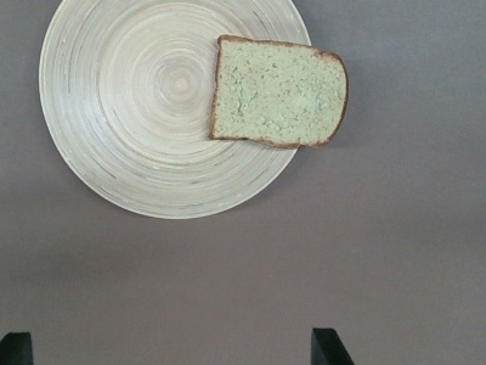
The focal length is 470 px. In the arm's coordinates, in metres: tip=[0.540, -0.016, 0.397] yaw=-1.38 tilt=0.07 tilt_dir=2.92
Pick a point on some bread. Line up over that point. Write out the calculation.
Bread: pixel (280, 95)
Spot straight below the gripper: (205, 163)
Error right in the image ≈ 0.082 m
Error up in the image ≈ 0.077 m
Image right, in the arm's axes = (cos(yaw), sin(yaw)) = (cos(-1.38), sin(-1.38)) = (0.190, -0.982)
Image up, in the arm's axes = (-sin(yaw), cos(yaw)) = (0.982, 0.190)
Move = error right × image right + error up × image up = 0.082 × (0.190, -0.982) + 0.077 × (0.982, 0.190) = (0.091, -0.066) m
Target = tip + move = (0.540, -0.016) + (0.091, -0.066) = (0.631, -0.082) m
Length of the move = √(0.091² + (-0.066)²) = 0.112 m
Lined up already (within 0.02 m)? 0.112 ≥ 0.02, so no
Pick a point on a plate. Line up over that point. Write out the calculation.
Plate: pixel (129, 51)
Spot straight below the gripper: (205, 163)
Error right in the image ≈ -0.084 m
Error up in the image ≈ 0.129 m
Image right, in the arm's axes = (cos(yaw), sin(yaw)) = (cos(-1.38), sin(-1.38)) = (0.190, -0.982)
Image up, in the arm's axes = (-sin(yaw), cos(yaw)) = (0.982, 0.190)
Move = error right × image right + error up × image up = -0.084 × (0.190, -0.982) + 0.129 × (0.982, 0.190) = (0.111, 0.107) m
Target = tip + move = (0.540, -0.016) + (0.111, 0.107) = (0.651, 0.091) m
Length of the move = √(0.111² + 0.107²) = 0.154 m
Lined up already (within 0.02 m)? 0.154 ≥ 0.02, so no
